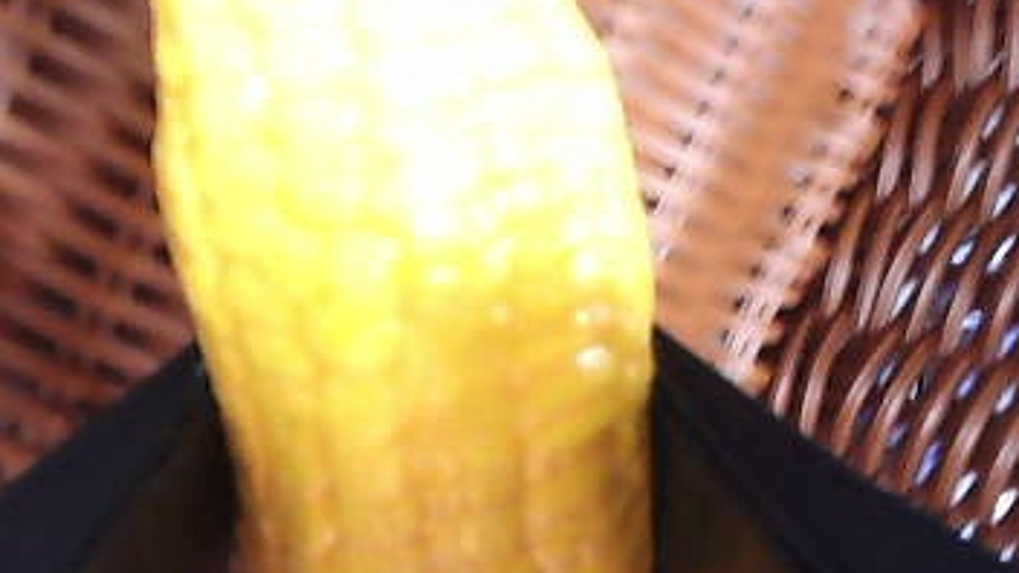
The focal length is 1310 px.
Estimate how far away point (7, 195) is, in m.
0.174
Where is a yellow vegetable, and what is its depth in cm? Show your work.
Position in the image: (398, 183)
Edges: (183, 275), (634, 185)
Size in the image = √((634 − 183)² + (275 − 185)²) = 460 px
Physical size ≈ 3.8 cm
Distance = focal length × physical size / size in the image = 1310 × 3.8 / 460 = 10.8 cm
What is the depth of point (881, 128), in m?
0.220
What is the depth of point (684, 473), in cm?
10.8
